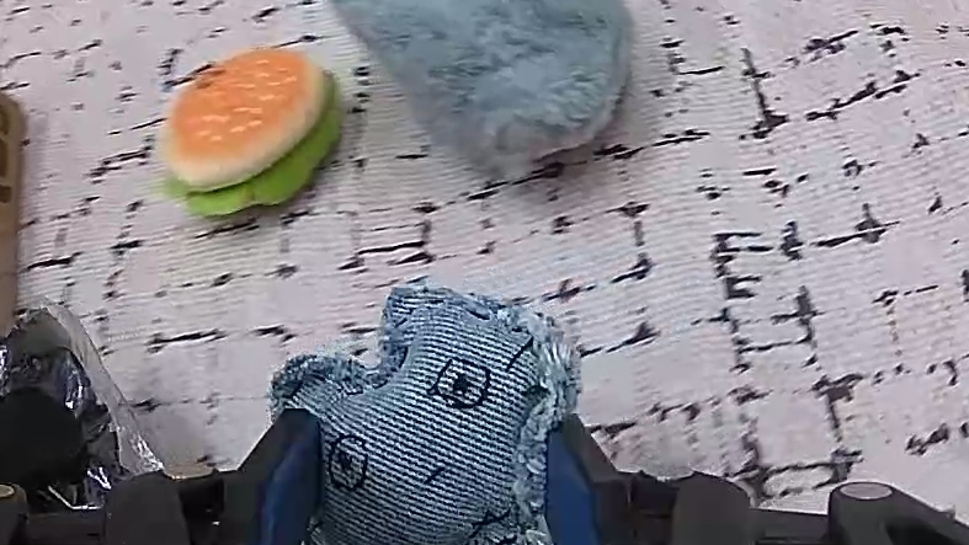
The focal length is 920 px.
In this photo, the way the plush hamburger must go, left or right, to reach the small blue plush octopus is right.
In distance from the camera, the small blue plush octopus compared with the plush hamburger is closer.
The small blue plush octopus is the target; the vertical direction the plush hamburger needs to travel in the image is down.
